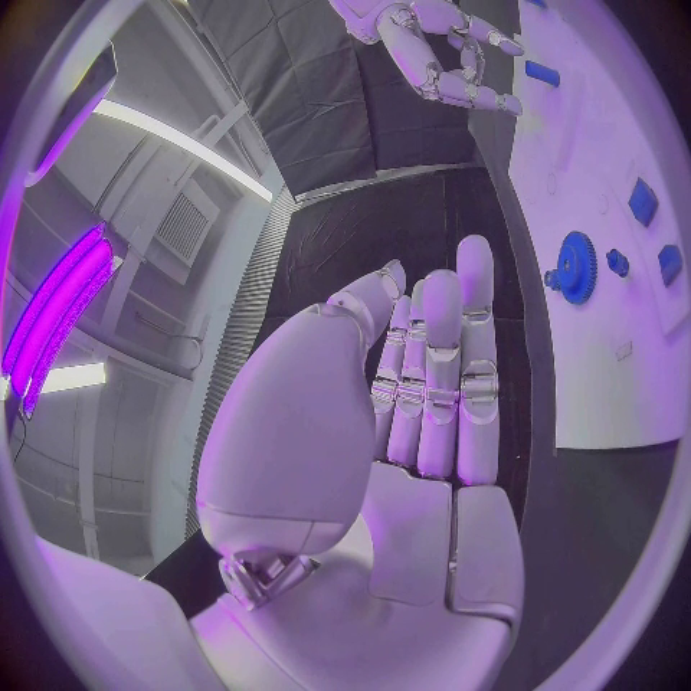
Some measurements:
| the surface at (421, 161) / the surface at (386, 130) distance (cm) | 29.5 |
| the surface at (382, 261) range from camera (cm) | 87.4 |
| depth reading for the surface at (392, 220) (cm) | 94.2 |
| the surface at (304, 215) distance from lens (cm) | 123.8 |
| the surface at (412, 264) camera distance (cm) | 82.5 |
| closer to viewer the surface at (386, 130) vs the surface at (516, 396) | surface at (516, 396) |
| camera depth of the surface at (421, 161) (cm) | 104.3 |
